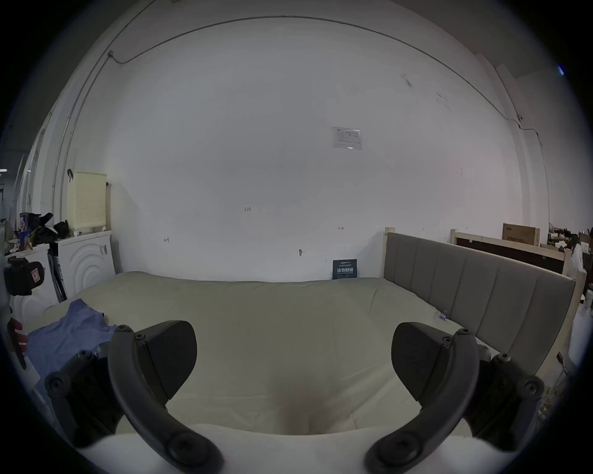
Query: Where in the image can you see a wide bed?
Result: (289, 320)
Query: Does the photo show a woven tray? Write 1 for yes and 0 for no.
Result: 0
Query: Camera distance of the point at (263, 275)? I need it in inches.
Result: 44.5 inches
Query: From this vantage point, how far off is the point at (345, 221)? I need it in inches.
Result: 44.6 inches
